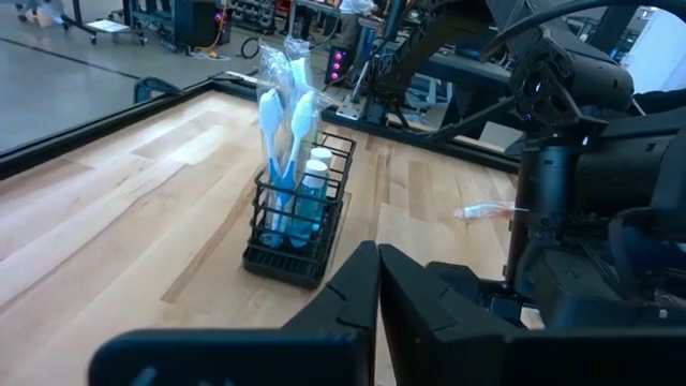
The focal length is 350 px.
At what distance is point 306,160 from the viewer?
26.9cm

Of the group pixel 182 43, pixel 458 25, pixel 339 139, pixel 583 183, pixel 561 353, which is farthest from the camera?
pixel 182 43

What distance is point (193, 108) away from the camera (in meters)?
0.614

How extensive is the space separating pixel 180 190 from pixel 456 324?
41.2 centimetres

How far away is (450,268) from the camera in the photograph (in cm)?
29.4

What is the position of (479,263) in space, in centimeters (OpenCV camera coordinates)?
(16.7, 8.4, 43.2)

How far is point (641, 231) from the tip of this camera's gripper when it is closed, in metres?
0.163

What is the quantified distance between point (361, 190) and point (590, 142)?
12.54 inches

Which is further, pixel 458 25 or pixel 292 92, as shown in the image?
pixel 458 25

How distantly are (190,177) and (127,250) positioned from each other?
140 mm

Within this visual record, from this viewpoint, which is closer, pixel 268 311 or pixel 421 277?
pixel 421 277

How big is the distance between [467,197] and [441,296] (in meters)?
0.541

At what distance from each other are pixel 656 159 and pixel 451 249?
276 millimetres

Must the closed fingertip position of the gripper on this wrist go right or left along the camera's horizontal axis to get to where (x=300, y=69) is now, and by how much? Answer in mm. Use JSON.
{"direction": "left", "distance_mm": 40}

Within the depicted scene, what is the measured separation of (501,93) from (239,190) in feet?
2.847

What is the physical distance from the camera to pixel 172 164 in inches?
17.74

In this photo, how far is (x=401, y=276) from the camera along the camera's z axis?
0.081 m

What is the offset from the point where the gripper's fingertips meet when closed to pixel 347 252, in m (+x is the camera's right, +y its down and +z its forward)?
(-0.008, 0.044, 0.280)

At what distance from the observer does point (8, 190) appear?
1.120 feet

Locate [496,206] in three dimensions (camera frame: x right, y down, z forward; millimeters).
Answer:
(248, 17, 568)

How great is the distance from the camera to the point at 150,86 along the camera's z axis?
60.4 cm

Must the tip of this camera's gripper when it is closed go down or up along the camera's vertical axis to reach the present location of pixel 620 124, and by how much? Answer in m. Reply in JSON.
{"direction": "up", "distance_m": 0.064}

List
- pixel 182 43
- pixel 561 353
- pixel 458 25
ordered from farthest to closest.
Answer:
pixel 182 43 > pixel 458 25 > pixel 561 353

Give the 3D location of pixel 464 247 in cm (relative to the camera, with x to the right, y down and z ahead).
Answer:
(15.5, 6.7, 45.4)

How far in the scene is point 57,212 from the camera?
333 millimetres

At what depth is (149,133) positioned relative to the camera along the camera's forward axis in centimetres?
50.3
